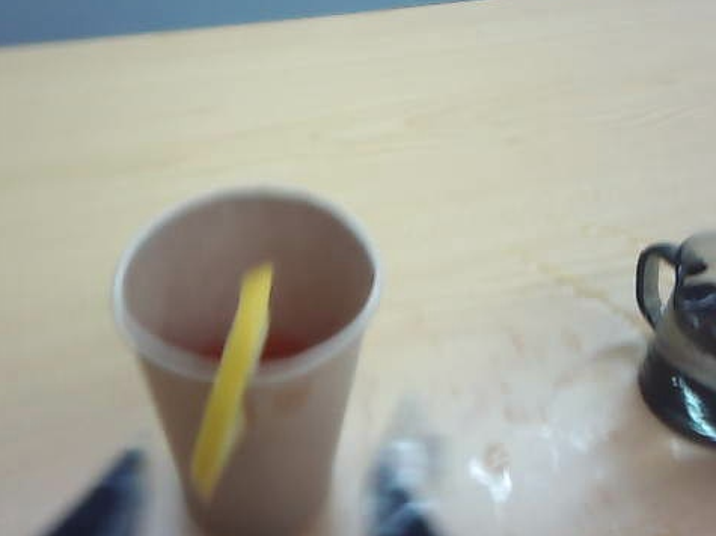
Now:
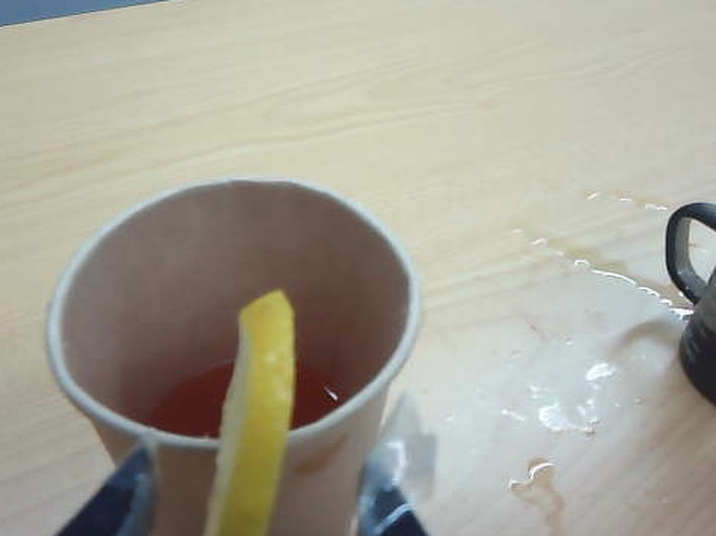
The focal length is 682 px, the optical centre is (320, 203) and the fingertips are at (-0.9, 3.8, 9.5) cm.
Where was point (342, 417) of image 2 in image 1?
[307, 365]
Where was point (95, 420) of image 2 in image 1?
[137, 355]
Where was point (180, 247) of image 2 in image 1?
[214, 239]
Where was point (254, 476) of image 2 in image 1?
[229, 388]
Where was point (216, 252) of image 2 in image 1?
[241, 245]
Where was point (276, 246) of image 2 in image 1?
[287, 245]
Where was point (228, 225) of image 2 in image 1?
[252, 225]
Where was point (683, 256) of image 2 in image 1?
[652, 290]
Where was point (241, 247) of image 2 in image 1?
[261, 243]
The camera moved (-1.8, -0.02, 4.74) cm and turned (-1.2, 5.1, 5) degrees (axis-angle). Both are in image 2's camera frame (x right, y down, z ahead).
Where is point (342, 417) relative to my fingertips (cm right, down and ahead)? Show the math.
In image 1: (307, 365)
Lens distortion: small
With the camera's turn undone = (307, 365) rotated by (1.2, -5.1, -5) degrees = (260, 354)
Disparity in x = 260 − 342 = -82 px
Pixels from centre = 260 − 320 = -60 px
Depth = (focal length × move right − pixels from centre × move ahead) / disparity = (682 × (-1.8) − (-60) × 4.74) / (-82) = (-1227.6 − (-284.4)) / (-82) = -943.2 / (-82) = 11.5 cm
Right of the camera = (x − centre x) × depth / focal length = (342 − 320) × 11.5 / 682 = 0.4 cm
Down from the camera = (y − centre y) × depth / focal length = (417 − 203) × 11.5 / 682 = 3.6 cm
From the fingertips = (right, down, depth) − fingertips = (0.4, 3.6, 11.5) − (-0.9, 3.8, 9.5) = (1.3, -0.2, 2.0) cm
Is that point where the fingertips would close? no
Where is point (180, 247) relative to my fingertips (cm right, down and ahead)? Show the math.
In image 1: (214, 239)
Lens distortion: small
With the camera's turn undone = (214, 239) rotated by (1.2, -5.1, -5) degrees = (154, 237)
Disparity in x = 154 − 180 = -26 px
Pixels from centre = 154 − 320 = -166 px
Depth = (focal length × move right − pixels from centre × move ahead) / disparity = (682 × (-1.8) − (-166) × 4.74) / (-26) = (-1227.6 − (-786.84)) / (-26) = -440.76 / (-26) = 17.0 cm
Right of the camera = (x − centre x) × depth / focal length = (180 − 320) × 17.0 / 682 = -3.5 cm
Down from the camera = (y − centre y) × depth / focal length = (247 − 203) × 17.0 / 682 = 1.1 cm
From the fingertips = (right, down, depth) − fingertips = (-3.5, 1.1, 17.0) − (-0.9, 3.8, 9.5) = (-2.6, -2.7, 7.5) cm
Is that point where the fingertips would close? no
